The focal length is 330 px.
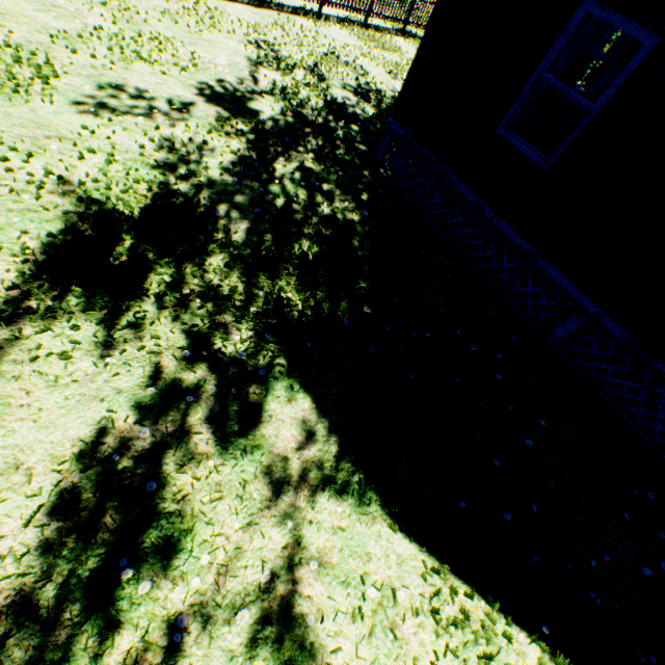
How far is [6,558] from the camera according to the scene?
243 centimetres

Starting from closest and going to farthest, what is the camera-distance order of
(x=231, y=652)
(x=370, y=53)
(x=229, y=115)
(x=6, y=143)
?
(x=231, y=652), (x=6, y=143), (x=229, y=115), (x=370, y=53)

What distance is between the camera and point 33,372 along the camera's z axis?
3143 millimetres

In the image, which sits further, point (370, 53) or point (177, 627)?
point (370, 53)

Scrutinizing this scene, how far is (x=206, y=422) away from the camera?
11.1ft

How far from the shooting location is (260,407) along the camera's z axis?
363 cm

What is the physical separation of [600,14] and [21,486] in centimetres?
768

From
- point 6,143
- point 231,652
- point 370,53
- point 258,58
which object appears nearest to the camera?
point 231,652

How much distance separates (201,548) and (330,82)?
11162mm

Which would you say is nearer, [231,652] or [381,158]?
[231,652]

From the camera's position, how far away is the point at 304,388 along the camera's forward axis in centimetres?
393

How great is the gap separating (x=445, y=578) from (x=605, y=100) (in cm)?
580

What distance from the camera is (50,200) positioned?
14.0 feet

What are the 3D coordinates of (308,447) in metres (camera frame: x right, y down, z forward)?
(-0.26, 1.23, 3.56)

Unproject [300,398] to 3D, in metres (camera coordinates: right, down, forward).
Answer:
(-0.37, 0.76, 3.84)

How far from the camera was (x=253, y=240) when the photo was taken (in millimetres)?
5008

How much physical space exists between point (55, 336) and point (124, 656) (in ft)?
9.12

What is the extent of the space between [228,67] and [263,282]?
6787mm

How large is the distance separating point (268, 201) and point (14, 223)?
3.32m

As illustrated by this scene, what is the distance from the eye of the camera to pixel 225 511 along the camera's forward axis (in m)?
3.01

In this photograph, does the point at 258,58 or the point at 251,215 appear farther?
the point at 258,58

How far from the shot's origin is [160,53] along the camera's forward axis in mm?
7289

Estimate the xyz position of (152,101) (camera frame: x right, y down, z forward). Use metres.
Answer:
(-3.36, -4.30, 6.19)
